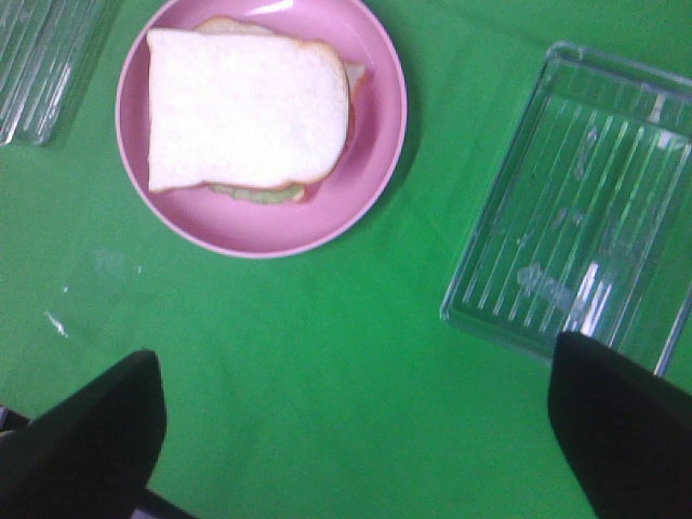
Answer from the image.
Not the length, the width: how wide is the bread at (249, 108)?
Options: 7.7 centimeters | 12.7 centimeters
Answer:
12.7 centimeters
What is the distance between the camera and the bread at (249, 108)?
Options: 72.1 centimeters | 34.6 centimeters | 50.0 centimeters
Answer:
34.6 centimeters
